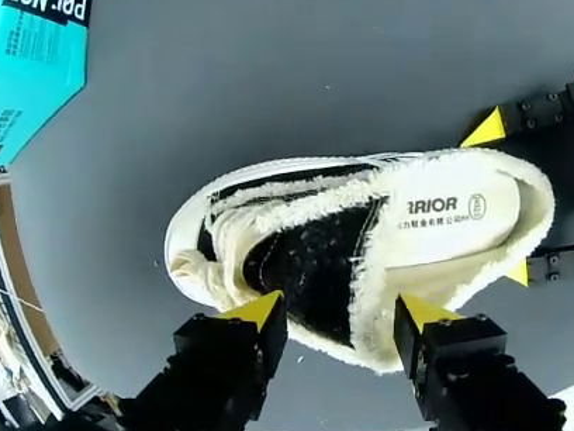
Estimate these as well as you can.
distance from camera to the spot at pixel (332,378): 238 millimetres
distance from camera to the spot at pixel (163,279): 274 millimetres
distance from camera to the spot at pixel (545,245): 163 millimetres
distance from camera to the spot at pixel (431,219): 155 millimetres
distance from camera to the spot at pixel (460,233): 152 millimetres
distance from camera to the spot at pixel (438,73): 168 millimetres
